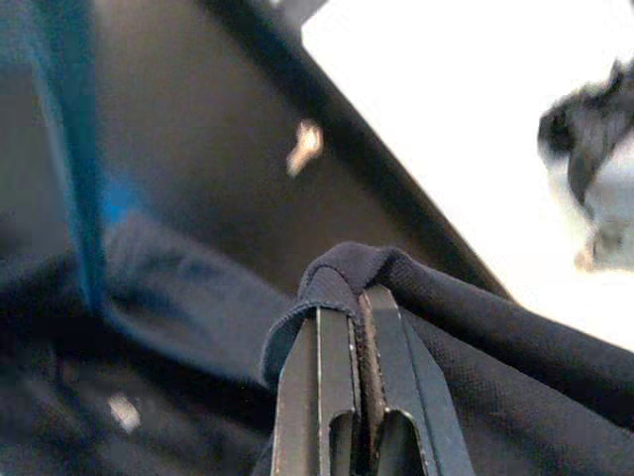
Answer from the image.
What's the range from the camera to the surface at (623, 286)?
97.5 centimeters.
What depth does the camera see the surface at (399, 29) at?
Roughly 91.9 centimeters.
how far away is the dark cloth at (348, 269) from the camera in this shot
The depth is 10.8 centimeters.
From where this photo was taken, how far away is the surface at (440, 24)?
Its depth is about 94.1 centimeters.
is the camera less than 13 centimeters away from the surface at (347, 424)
Yep
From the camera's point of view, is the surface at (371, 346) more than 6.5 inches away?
Nope
